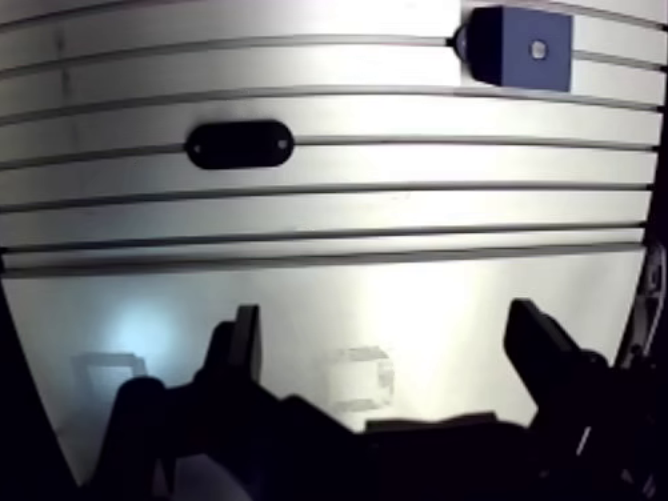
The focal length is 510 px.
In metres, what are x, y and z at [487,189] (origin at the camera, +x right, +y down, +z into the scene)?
(0.167, -0.066, 0.537)

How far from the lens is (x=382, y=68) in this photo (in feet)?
1.55

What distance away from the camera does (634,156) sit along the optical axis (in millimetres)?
536

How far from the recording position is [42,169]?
0.47 m

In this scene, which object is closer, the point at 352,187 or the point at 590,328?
the point at 352,187

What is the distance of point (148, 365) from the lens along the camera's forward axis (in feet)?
1.87

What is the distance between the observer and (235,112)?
0.48m

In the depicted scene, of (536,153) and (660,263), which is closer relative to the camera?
(536,153)

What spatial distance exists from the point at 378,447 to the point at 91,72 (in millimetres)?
478

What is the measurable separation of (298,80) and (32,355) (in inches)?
17.96

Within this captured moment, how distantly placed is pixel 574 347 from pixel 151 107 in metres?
0.44

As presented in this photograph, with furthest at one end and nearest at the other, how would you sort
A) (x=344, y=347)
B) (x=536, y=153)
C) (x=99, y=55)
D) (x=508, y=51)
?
1. (x=344, y=347)
2. (x=536, y=153)
3. (x=99, y=55)
4. (x=508, y=51)

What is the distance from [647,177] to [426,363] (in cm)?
36.6

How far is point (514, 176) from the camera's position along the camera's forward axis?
0.53 metres

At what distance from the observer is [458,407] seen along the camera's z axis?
64.4cm

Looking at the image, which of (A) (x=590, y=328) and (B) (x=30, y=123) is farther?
(A) (x=590, y=328)

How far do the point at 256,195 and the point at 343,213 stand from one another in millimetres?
91

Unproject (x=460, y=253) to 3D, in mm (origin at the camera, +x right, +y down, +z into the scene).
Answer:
(141, 4, 560)

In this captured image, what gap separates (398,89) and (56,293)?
43.2 centimetres

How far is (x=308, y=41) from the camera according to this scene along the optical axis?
0.46m

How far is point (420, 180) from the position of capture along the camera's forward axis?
52.4 cm

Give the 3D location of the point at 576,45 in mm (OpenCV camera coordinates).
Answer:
(265, -220, 477)

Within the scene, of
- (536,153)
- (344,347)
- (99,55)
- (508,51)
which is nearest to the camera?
(508,51)
